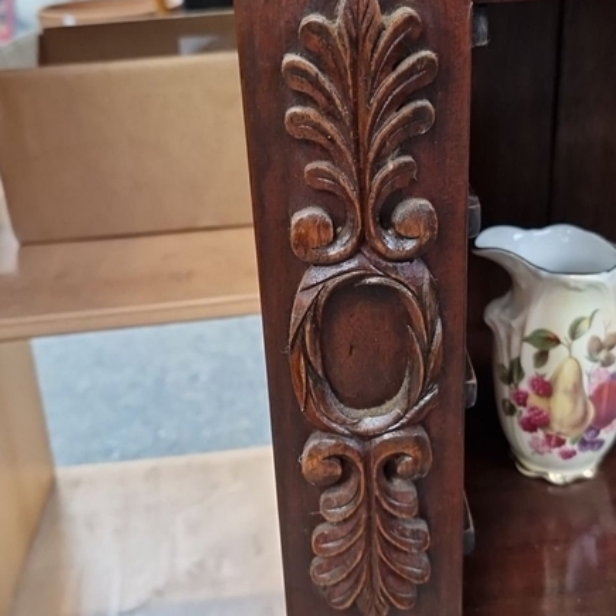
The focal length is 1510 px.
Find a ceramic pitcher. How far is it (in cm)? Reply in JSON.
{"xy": [575, 341], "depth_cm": 91.5}
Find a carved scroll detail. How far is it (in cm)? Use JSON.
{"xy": [361, 128], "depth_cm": 70.1}
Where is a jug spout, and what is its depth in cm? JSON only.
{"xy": [550, 251], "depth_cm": 97.3}
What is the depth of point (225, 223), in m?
1.12
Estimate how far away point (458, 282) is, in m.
0.74
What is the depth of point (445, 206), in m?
0.72
